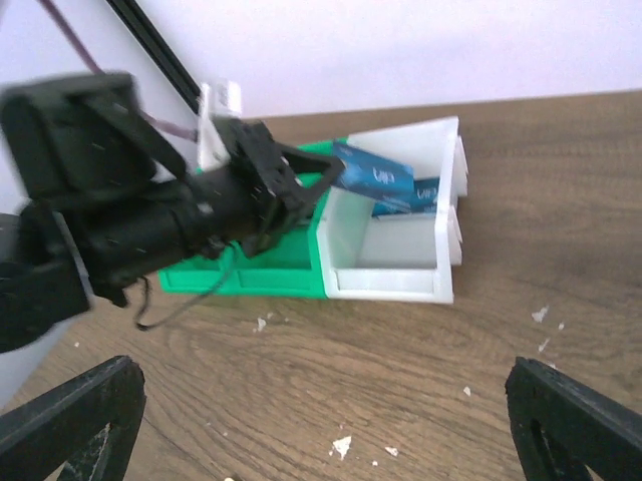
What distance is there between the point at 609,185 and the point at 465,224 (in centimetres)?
13.1

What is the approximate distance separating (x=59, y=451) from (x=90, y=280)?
0.18 metres

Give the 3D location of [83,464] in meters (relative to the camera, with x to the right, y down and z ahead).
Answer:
(-0.048, 0.046, 0.079)

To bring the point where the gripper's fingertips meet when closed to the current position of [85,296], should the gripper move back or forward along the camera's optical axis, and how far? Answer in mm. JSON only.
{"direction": "forward", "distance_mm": 125}

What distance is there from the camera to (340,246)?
1.283 ft

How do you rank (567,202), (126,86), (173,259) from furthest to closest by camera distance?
(567,202), (173,259), (126,86)

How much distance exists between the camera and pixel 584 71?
42.7cm

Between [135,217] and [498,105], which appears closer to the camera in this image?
[135,217]

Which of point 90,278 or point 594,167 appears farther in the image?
point 594,167

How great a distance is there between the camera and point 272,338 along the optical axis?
420mm

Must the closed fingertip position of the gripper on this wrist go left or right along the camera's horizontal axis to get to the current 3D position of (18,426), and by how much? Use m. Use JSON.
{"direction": "left", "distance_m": 0.049}

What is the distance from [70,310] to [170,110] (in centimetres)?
63.3

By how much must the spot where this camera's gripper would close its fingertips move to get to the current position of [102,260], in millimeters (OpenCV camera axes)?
(-127, -23, 130)

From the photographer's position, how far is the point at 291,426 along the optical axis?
1.150ft

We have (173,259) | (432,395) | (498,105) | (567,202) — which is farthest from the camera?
(498,105)

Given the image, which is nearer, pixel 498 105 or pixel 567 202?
pixel 567 202

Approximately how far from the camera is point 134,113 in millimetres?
209

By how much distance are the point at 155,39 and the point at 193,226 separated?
59.8 centimetres

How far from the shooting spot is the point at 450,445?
289 mm

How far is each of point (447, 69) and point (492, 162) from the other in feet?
0.49

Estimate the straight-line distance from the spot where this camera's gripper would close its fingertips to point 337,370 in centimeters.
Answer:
28.4

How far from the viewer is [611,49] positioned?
15.72 inches

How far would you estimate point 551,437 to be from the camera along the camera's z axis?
0.08 m

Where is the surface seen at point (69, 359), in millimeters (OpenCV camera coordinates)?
(-354, 169, 550)

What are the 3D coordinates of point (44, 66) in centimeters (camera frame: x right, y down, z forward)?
(-41.6, -26.4, 58.7)

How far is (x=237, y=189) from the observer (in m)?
0.27

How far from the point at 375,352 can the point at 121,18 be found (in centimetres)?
68.8
